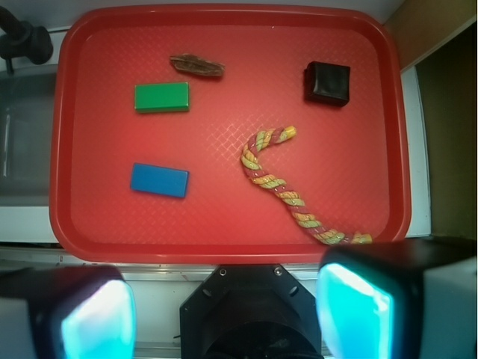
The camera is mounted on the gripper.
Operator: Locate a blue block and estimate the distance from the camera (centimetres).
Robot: (x=160, y=180), 25.7 centimeters
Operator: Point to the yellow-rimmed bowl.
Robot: Not in view.
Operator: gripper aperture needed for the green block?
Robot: About 3.0 centimeters.
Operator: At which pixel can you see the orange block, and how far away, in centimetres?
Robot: Not in view.
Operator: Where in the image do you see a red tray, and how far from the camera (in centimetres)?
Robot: (x=223, y=231), 26.1 centimeters
